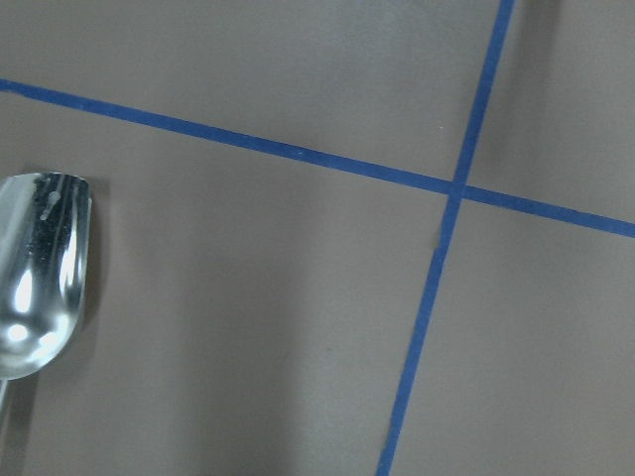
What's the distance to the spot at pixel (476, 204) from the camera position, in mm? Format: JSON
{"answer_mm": 339}
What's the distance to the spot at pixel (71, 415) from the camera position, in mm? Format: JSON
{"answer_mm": 360}
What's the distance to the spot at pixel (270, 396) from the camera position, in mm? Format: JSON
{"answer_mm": 354}
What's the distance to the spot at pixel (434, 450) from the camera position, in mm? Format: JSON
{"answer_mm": 351}
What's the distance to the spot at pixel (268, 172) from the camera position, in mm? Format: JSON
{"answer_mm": 344}
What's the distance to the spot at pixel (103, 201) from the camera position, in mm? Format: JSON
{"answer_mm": 350}
